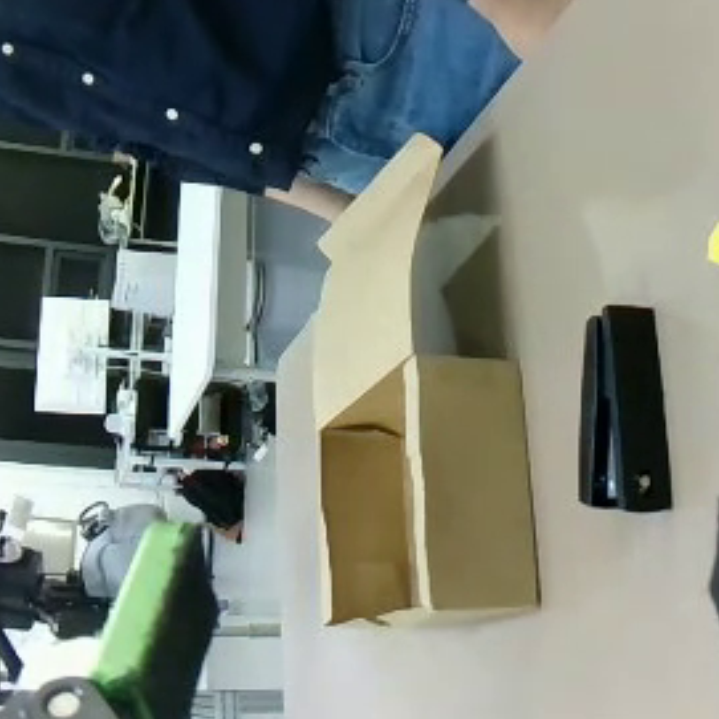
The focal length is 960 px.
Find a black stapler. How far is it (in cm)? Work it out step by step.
Location: (624, 447)
Edges: (624, 306), (624, 510)
Apparent span = 510 - 306 = 204 px
Real span: about 11.8 cm
Depth = focal length * real span / apparent span = 960 * 11.8 / 204 = 55.5 cm
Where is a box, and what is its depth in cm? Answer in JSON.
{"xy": [425, 449], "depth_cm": 64.3}
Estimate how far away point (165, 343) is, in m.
5.07
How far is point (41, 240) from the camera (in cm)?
644.8
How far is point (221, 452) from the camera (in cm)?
477.5
